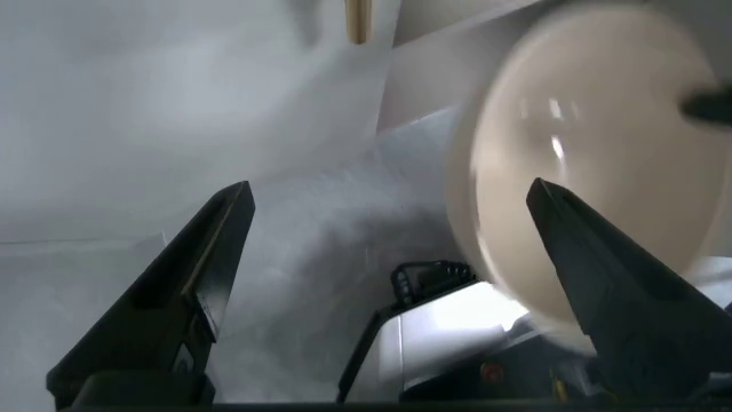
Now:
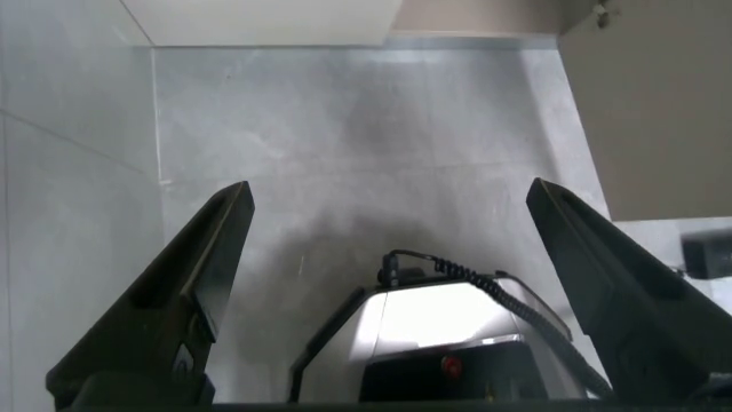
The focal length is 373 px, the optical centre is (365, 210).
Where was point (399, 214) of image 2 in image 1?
hidden
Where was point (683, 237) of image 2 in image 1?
out of view
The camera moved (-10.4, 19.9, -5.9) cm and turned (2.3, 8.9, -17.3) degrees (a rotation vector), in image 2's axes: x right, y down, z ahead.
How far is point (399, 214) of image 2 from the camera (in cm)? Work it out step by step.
Match in image 1: hidden, so can't triangulate
Estimated depth ≈ 81.1 cm
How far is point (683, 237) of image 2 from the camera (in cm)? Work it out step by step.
Match in image 1: out of view, so can't triangulate
Estimated depth ≈ 91.8 cm
